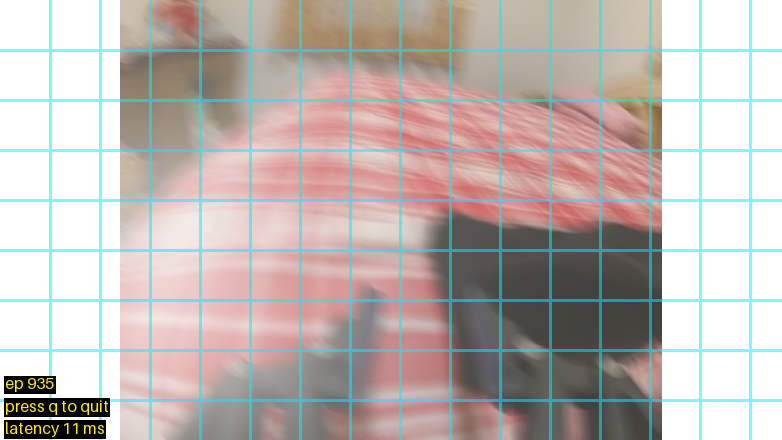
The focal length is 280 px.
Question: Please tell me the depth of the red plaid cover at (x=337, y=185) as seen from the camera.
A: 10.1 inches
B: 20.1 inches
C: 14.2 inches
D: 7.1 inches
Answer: A

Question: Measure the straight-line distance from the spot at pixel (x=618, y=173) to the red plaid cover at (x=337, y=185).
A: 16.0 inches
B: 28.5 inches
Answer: B

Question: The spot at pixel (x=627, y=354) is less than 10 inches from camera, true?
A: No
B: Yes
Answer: B

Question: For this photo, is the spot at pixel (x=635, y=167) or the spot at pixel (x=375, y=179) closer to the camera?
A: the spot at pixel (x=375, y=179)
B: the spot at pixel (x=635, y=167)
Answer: A

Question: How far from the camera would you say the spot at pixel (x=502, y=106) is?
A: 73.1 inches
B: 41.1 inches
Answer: B

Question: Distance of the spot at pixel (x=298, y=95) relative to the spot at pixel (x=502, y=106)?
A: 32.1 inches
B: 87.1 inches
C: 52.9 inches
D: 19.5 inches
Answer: A

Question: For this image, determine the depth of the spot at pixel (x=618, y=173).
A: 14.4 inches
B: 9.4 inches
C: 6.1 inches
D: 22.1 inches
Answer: D

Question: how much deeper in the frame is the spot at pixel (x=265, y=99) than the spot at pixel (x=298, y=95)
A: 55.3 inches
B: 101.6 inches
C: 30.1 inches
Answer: A

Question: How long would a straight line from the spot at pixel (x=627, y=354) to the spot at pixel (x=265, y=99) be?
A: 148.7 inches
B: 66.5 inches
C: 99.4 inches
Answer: C

